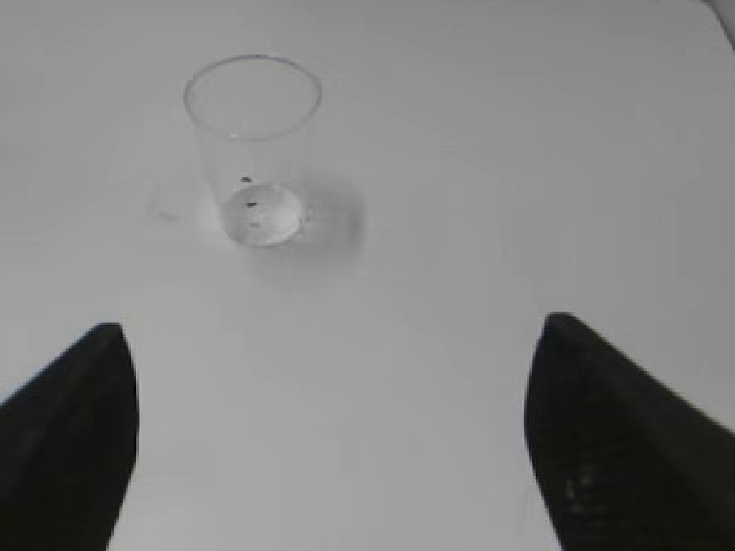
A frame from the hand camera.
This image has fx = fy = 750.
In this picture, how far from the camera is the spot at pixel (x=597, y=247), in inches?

17.7in

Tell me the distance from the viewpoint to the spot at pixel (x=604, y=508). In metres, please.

0.099m

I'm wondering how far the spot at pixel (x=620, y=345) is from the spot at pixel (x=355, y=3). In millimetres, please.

352mm

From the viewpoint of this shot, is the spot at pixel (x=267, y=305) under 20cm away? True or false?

false

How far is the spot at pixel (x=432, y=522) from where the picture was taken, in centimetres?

34.8cm

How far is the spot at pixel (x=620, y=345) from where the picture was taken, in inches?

16.1in

